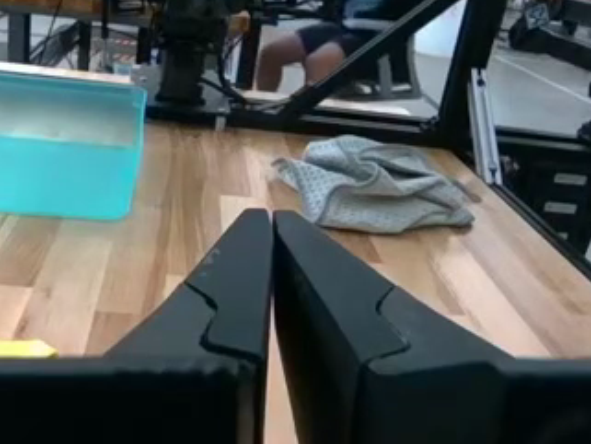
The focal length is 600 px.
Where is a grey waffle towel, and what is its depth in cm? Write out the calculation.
Location: (370, 186)
Edges: (279, 174), (464, 196)
Apparent span = sqrt((464 - 279)**2 + (196 - 174)**2) = 186 px
Physical span ~ 18.8 cm
Distance = focal length * physical span / apparent span = 600 * 18.8 / 186 = 60.6 cm
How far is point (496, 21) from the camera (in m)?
0.737
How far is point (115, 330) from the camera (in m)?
0.372
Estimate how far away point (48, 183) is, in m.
0.484
